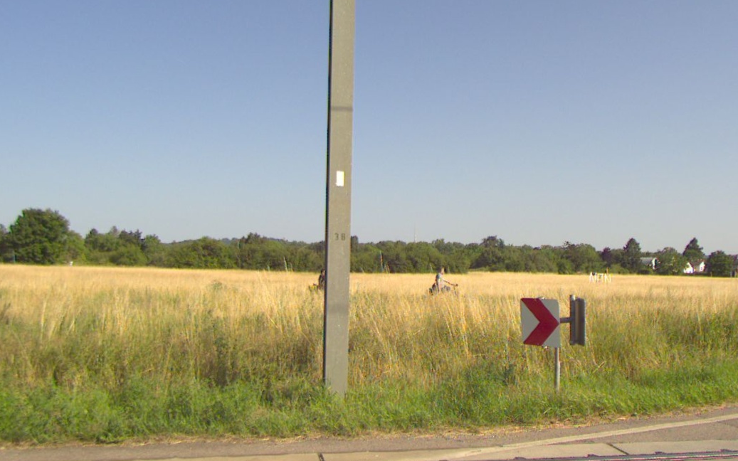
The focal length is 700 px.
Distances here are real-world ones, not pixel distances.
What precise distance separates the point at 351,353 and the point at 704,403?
3946 millimetres

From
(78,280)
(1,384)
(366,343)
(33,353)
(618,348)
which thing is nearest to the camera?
(1,384)

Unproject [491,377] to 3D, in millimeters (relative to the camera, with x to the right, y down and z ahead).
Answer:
(1309, 1504, 7379)

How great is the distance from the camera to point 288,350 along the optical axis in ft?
27.4

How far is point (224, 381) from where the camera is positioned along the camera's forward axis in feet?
23.5

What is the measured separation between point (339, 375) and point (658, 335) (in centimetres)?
587

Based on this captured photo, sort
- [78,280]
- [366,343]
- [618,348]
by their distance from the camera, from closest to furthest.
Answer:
[366,343]
[618,348]
[78,280]

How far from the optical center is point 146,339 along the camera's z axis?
331 inches

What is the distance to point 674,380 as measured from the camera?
8.17m

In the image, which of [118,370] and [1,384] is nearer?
[1,384]

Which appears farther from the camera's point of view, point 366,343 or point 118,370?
point 366,343

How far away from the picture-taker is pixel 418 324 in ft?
29.8

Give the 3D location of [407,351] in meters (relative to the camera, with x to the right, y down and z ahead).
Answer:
(0.47, 1.42, 8.46)

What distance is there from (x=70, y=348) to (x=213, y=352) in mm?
1453

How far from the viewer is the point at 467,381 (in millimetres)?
7128

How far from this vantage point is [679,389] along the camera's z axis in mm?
7783

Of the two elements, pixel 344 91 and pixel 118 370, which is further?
pixel 118 370

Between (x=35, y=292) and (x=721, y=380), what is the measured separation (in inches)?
508

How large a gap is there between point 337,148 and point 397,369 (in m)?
2.67

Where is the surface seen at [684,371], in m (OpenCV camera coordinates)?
(3.94, 1.70, 8.57)

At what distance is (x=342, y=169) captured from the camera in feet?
22.8

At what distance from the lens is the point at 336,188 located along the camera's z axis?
6942mm

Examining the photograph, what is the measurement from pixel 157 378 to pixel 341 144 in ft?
10.2
